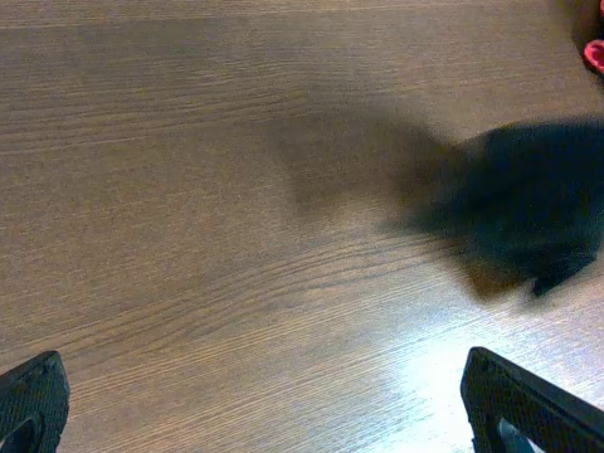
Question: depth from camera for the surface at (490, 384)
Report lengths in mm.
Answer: That's 88 millimeters.

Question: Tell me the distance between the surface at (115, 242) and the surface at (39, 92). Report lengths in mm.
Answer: About 134 millimeters apart.

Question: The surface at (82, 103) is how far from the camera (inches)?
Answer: Roughly 12.5 inches from the viewpoint.

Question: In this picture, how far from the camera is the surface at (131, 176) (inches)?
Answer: Close to 12.6 inches.

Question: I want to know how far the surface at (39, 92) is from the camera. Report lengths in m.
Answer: Approximately 0.306 meters.

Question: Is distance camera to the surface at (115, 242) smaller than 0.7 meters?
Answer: yep

